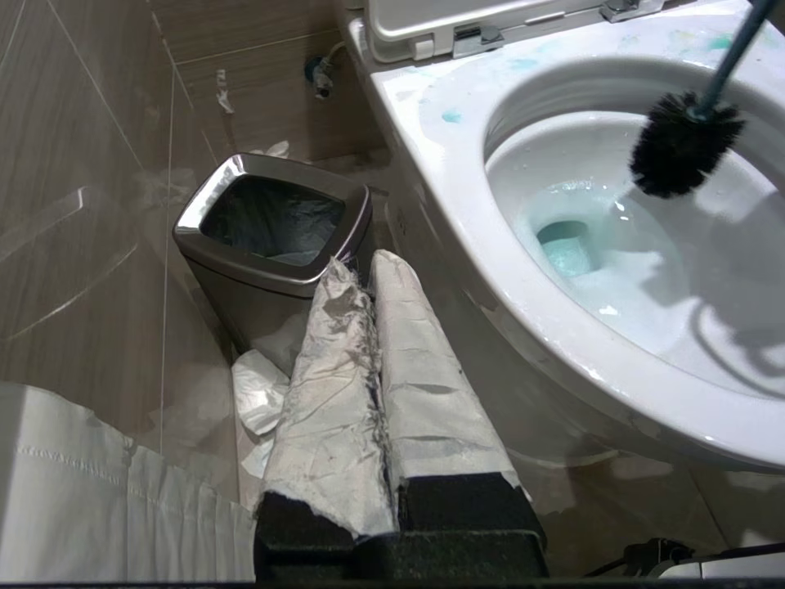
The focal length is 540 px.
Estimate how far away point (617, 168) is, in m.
0.631
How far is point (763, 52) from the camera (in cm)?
52.8
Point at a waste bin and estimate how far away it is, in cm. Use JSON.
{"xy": [275, 218], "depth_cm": 77.7}
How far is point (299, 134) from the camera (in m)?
1.103
